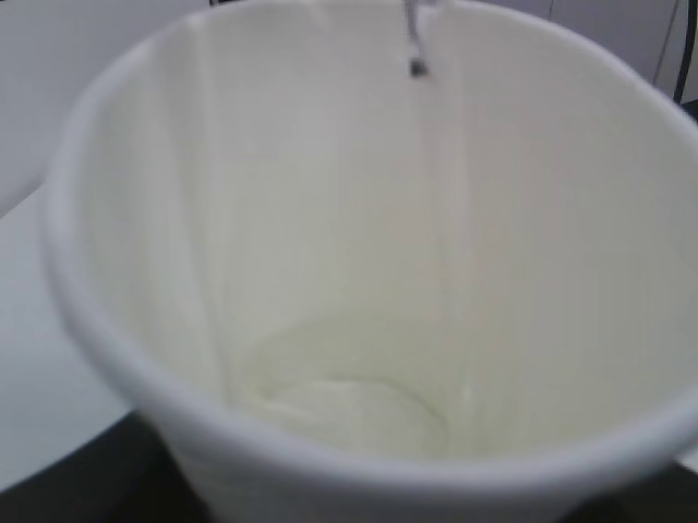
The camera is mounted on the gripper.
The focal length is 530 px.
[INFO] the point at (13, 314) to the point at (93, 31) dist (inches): 13.8
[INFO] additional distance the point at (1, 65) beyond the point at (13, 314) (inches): 4.0
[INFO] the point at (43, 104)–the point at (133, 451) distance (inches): 24.2
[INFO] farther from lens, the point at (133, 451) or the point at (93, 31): point at (93, 31)
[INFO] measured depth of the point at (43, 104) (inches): 22.9
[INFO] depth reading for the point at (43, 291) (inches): 17.5
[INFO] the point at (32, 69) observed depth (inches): 22.0
